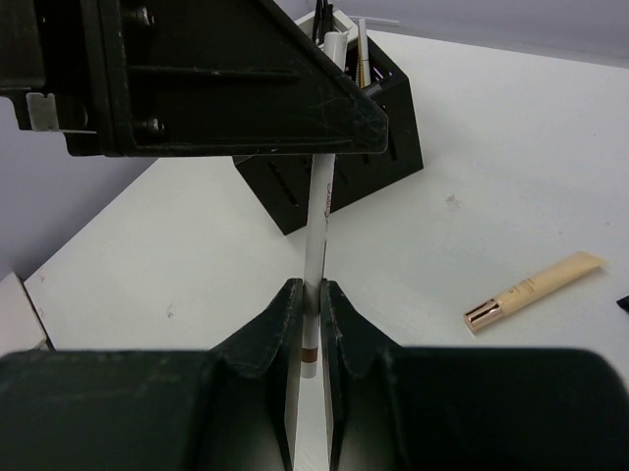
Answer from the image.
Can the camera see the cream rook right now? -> nope
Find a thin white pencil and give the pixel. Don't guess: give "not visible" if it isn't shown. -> 319,216
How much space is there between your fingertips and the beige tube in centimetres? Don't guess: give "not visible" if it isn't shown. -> approximately 26.3 centimetres
